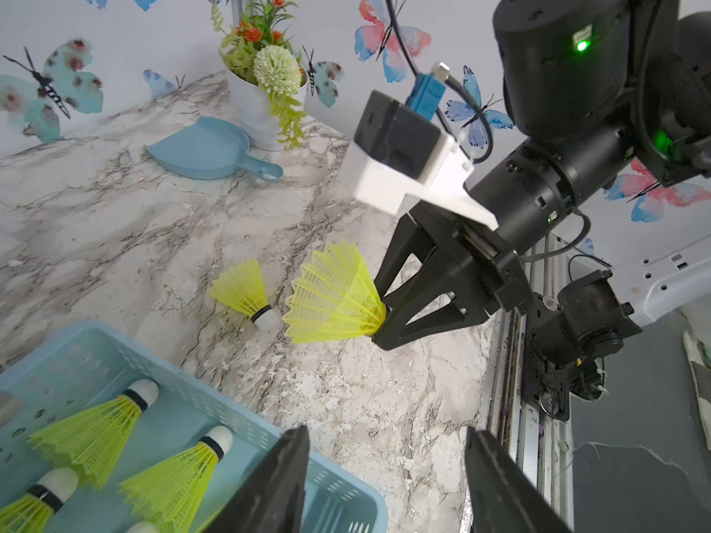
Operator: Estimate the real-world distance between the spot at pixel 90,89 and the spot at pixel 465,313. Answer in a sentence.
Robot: They're about 61.7 cm apart.
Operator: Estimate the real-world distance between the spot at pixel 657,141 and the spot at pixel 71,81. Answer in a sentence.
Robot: They're about 66.7 cm apart.
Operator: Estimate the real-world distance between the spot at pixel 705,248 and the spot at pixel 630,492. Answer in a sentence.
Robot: They're about 30.1 cm apart.
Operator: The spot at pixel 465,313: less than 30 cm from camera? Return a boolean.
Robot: True
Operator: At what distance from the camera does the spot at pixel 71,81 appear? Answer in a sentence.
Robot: It's roughly 46.7 cm from the lens.
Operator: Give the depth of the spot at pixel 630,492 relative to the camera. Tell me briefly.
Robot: Estimated at 34.8 cm.
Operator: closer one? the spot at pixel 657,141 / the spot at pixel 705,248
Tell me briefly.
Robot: The spot at pixel 657,141, I think.
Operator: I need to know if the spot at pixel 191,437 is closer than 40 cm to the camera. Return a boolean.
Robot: True
